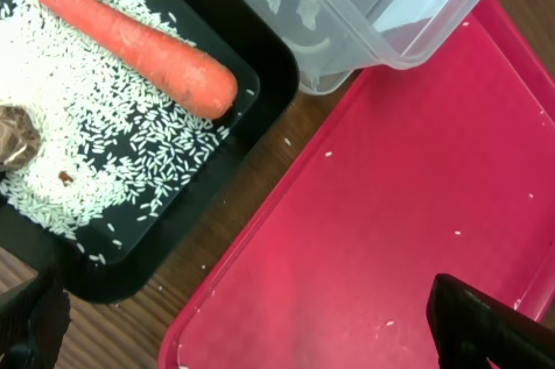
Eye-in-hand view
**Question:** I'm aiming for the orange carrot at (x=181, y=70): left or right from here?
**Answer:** left

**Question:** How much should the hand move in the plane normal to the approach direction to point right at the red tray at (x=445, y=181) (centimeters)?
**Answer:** right 17.4, down 8.9

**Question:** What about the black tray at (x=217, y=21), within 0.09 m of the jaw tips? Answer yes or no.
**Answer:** No.

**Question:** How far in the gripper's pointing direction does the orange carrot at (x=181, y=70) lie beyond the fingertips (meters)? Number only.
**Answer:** 0.147

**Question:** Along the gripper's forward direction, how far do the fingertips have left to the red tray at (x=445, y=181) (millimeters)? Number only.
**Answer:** 218

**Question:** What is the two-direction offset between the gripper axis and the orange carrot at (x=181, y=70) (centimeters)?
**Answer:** left 3.8, up 2.3

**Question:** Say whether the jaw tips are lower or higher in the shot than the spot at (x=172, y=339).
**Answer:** Higher.

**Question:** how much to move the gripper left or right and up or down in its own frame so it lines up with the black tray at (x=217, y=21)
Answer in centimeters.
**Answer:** left 1.9, up 4.5

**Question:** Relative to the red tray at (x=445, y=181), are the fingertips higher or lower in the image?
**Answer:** Lower.

